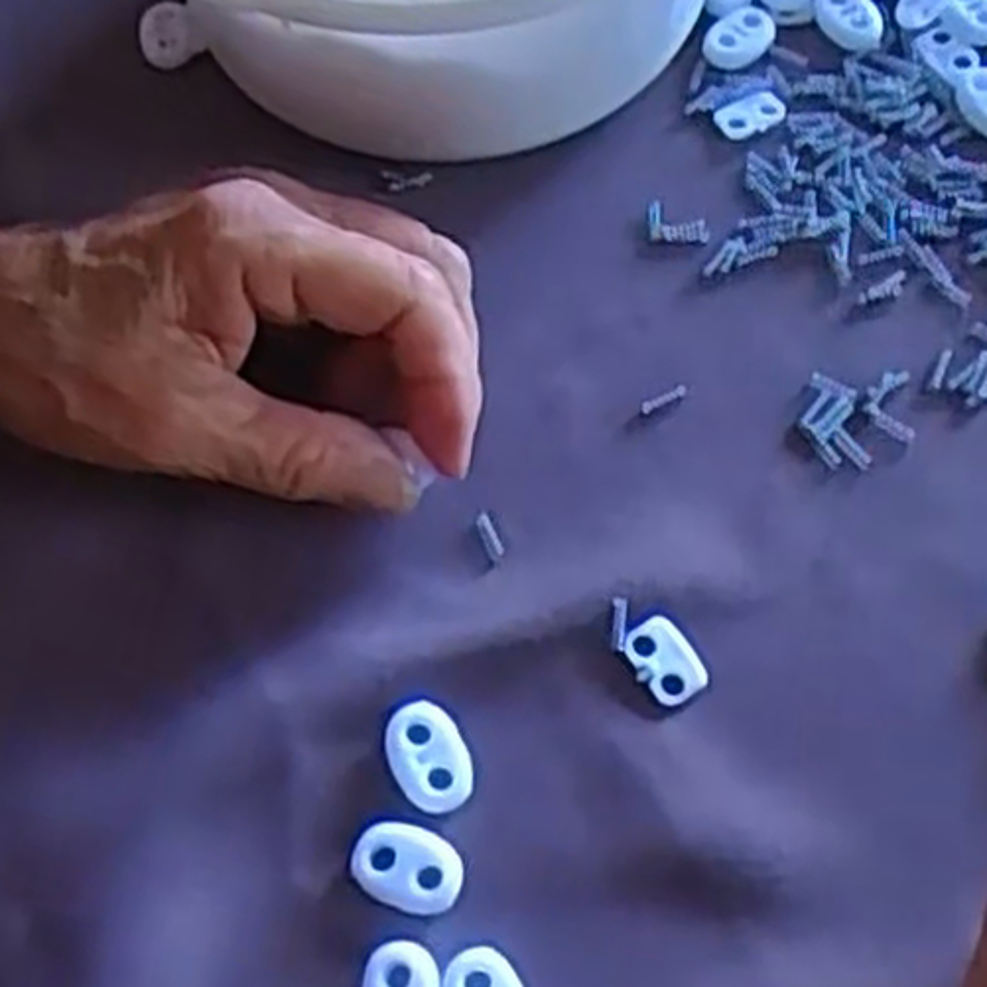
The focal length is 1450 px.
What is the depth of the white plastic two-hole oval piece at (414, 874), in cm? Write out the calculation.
Edges: (349, 869), (464, 869)
Real size ≈ 2.3 cm
Apparent size = 464 - 349 = 115 px
Depth = focal length · real size / apparent size = 1450 · 2.3 / 115 = 29.0 cm
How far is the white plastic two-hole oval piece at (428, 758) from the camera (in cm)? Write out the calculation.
Edges: (402, 704), (455, 811)
Real size ≈ 2.5 cm
Apparent size = √((455 - 402)² + (811 - 704)²) = 119 px
Depth = focal length · real size / apparent size = 1450 · 2.5 / 119 = 30.5 cm
